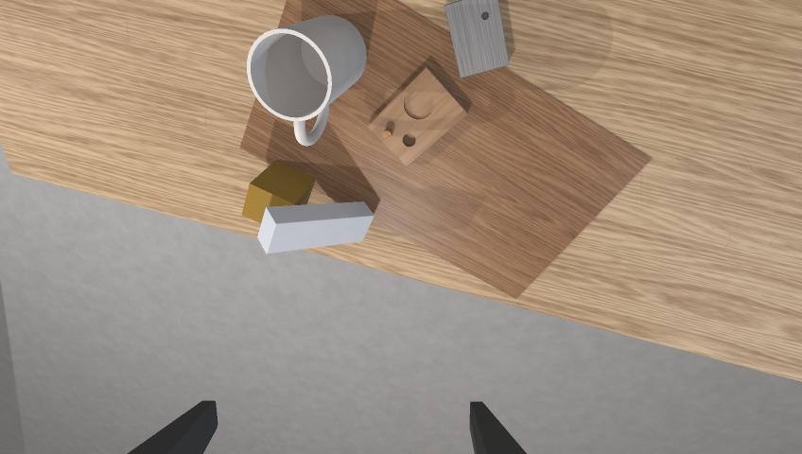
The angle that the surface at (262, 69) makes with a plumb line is 0 deg.
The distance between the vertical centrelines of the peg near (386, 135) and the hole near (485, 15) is 13.9cm.
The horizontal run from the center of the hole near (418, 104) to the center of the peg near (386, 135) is 4.2cm.
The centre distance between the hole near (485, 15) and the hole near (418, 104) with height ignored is 9.7cm.
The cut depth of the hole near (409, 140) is 0.9cm.
